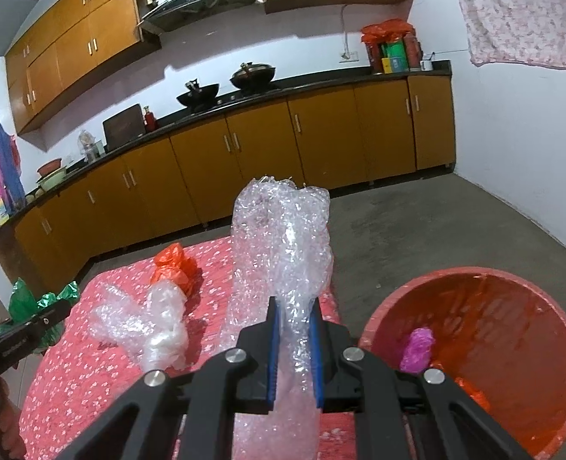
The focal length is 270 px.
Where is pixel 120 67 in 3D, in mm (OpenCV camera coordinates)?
(-1386, -1382, 1605)

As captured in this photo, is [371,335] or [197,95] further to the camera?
[197,95]

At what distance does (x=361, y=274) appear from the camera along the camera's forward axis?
107.3 cm

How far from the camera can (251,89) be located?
1.612 m

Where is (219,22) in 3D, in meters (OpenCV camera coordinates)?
(-0.522, -1.649, 1.574)

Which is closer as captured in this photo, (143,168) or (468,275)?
(468,275)

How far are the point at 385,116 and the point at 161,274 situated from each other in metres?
1.603

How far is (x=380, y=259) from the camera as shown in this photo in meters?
1.117

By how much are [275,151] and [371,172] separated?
0.648m

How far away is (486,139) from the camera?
120.2cm

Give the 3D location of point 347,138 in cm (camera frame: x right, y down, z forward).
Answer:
(39.6, -57.8, 155.4)

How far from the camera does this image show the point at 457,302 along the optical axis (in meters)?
0.298

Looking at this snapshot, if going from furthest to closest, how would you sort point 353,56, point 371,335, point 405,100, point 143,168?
point 353,56 > point 143,168 > point 405,100 > point 371,335

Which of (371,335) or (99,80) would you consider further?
(99,80)

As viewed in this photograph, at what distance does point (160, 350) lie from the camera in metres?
0.251

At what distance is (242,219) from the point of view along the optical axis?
0.520ft

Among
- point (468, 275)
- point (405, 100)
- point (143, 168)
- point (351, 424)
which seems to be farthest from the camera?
point (143, 168)

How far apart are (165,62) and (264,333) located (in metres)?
2.337

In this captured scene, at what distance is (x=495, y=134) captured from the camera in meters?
1.101

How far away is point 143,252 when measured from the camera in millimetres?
1777

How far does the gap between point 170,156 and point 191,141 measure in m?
0.167

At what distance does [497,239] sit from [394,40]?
1.569 meters

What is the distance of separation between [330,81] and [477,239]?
1.190 meters
